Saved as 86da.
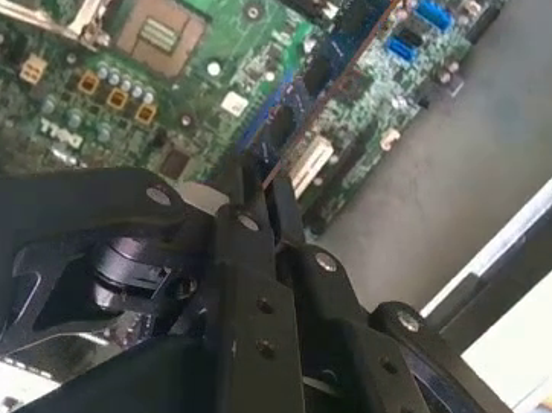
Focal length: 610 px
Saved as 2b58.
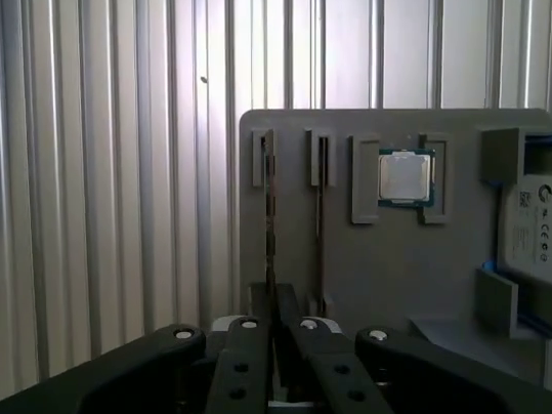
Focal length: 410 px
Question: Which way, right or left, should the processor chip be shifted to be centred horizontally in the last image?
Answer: left

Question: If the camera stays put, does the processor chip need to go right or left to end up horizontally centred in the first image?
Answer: right

